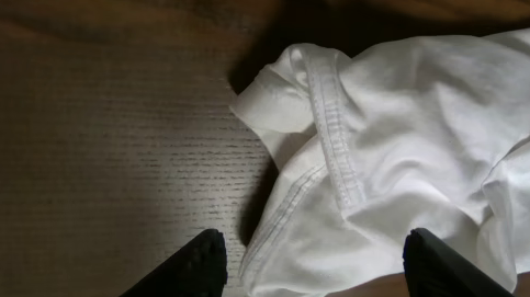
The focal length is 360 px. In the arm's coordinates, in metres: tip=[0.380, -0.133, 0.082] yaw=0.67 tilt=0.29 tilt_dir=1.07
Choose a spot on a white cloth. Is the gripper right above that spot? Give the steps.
White cloth: at (475, 138)
Spot straight below the gripper: (267, 134)
Offset right in the picture ≈ 0.102 m
Offset up in the picture ≈ -0.005 m
Picture right, in the arm's axes = (cos(yaw), sin(yaw)) = (cos(0.67), sin(0.67)) = (0.784, 0.621)
Picture up, in the arm's axes = (-sin(yaw), cos(yaw)) = (-0.621, 0.784)
Move = offset right · picture right + offset up · picture up = 0.102 · (0.784, 0.621) + (-0.005) · (-0.621, 0.784) = (0.083, 0.059) m
Goal = tip + move = (0.380, -0.133) + (0.083, 0.059) = (0.463, -0.074) m
Distance to move = √(0.083² + 0.059²) = 0.102 m
Lined up (within 0.02 m)? 0.102 ≥ 0.02, so no
